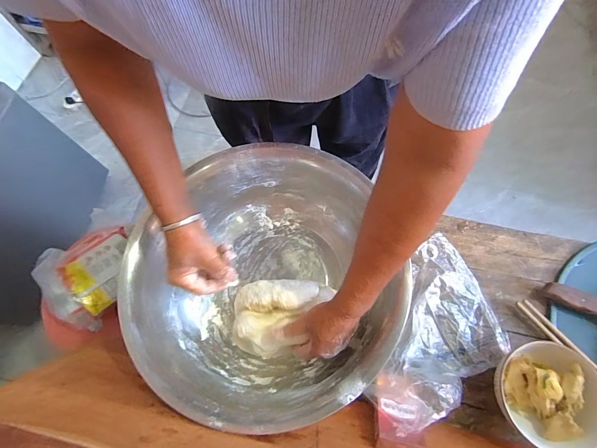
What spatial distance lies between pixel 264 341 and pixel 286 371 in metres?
0.081

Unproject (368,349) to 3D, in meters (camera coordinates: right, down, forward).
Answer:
(0.094, 0.168, 0.415)

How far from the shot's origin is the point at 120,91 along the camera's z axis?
0.345 metres

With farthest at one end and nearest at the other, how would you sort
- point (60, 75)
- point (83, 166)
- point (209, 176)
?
1. point (60, 75)
2. point (83, 166)
3. point (209, 176)

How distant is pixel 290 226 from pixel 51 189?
3.668ft

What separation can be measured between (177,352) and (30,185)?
3.659ft

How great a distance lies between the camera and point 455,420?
0.462 m

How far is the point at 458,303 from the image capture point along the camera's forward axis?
1.686ft

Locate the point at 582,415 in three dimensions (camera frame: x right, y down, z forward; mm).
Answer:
(382, 258, 402)

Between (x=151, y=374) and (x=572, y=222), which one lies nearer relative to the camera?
(x=151, y=374)

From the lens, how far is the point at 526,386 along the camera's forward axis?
429 millimetres

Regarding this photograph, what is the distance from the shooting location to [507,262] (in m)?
0.543

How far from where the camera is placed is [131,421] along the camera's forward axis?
0.366 meters

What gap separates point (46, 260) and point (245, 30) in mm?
667

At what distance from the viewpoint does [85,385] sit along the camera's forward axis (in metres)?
0.416

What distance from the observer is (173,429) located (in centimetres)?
36.2

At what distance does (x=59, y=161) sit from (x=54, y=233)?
278mm

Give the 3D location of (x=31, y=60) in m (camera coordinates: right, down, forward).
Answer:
(-1.240, -0.758, 1.546)

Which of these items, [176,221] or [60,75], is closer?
[176,221]

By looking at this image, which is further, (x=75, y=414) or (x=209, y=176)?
(x=209, y=176)

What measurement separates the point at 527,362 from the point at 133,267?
0.594m

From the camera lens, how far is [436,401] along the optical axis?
0.416 metres

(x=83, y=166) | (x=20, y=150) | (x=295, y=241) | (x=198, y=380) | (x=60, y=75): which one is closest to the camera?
(x=198, y=380)
